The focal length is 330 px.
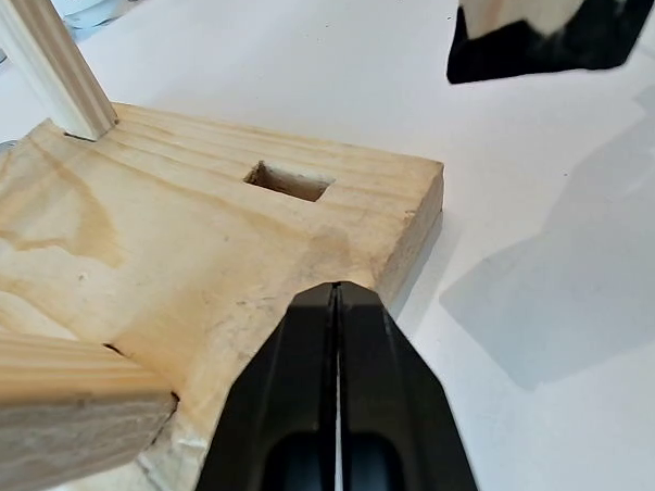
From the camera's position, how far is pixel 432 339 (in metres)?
0.116

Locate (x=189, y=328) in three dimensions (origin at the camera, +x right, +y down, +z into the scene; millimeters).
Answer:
(-46, 28, 108)

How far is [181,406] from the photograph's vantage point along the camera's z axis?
0.309 feet

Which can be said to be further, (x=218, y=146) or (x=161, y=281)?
(x=218, y=146)

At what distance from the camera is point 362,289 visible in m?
0.090

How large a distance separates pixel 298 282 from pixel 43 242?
12.4 cm

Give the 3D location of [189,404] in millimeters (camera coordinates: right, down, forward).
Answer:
(-40, 47, 94)

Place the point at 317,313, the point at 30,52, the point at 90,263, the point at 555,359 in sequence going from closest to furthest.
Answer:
the point at 317,313 < the point at 555,359 < the point at 90,263 < the point at 30,52

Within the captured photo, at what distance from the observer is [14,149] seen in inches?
8.11

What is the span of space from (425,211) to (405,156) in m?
0.024

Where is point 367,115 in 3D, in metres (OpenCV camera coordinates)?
(0.023, -0.074, 0.195)

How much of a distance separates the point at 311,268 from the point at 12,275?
0.132 m

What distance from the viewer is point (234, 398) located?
5.9 centimetres

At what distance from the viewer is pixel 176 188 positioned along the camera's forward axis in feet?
0.500

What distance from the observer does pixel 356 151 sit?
14.3 centimetres

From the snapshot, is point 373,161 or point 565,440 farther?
point 373,161

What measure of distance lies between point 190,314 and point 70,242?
0.078 metres

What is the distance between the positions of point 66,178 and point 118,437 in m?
0.149

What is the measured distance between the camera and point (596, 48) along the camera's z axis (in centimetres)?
7.4

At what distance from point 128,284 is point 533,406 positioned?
14.4 centimetres

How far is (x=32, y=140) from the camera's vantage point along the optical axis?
20.7 cm

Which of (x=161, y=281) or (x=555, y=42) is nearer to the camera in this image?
(x=555, y=42)

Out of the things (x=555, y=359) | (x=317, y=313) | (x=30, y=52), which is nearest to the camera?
(x=317, y=313)
